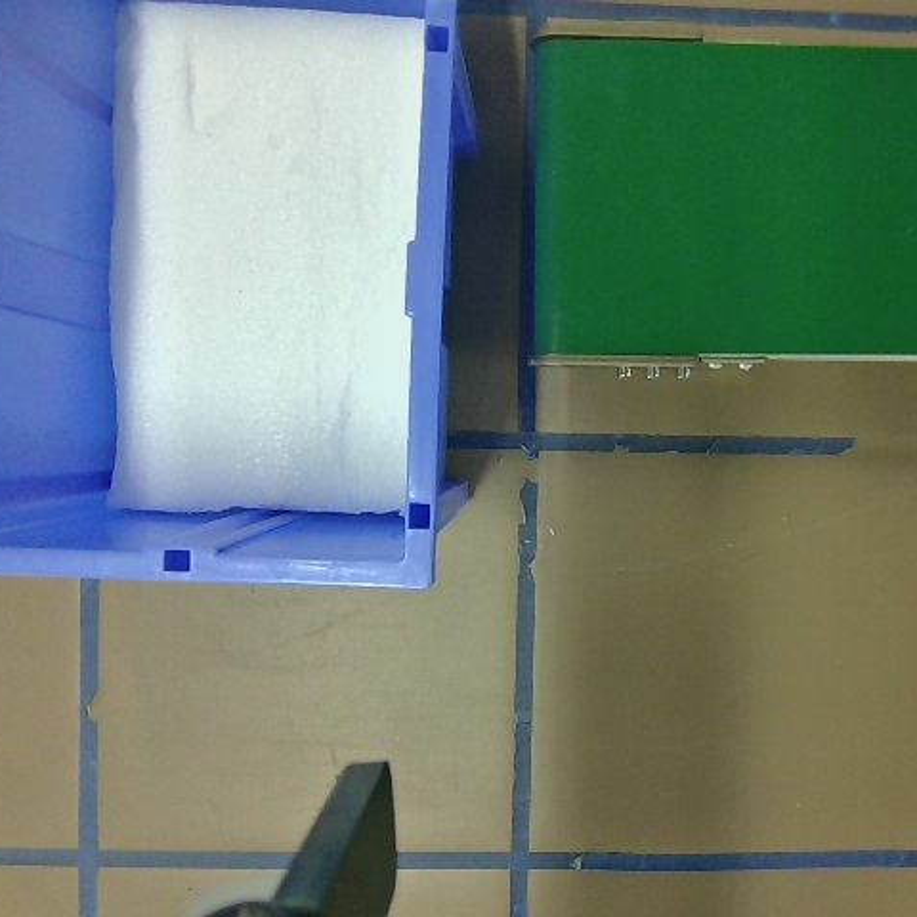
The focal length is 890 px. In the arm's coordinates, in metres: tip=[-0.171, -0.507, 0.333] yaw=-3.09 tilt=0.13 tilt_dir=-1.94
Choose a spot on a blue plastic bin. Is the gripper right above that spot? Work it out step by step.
Blue plastic bin: pixel (41, 52)
Spot straight below the gripper: (583, 570)
Offset right in the picture ≈ -0.240 m
Offset up in the picture ≈ 0.246 m
Picture right, in the arm's axes = (cos(yaw), sin(yaw)) = (cos(-3.09), sin(-3.09)) = (-0.999, -0.052)
Picture up, in the arm's axes = (-sin(yaw), cos(yaw)) = (0.052, -0.999)
Move = offset right · picture right + offset up · picture up = -0.240 · (-0.999, -0.052) + 0.246 · (0.052, -0.999) = (0.253, -0.233) m
New position = tip + move = (-0.171, -0.507) + (0.253, -0.233) = (0.082, -0.740) m
Distance to move = √(0.253² + (-0.233)²) = 0.344 m
Lined up (within 0.02 m)? 0.344 ≥ 0.02, so no
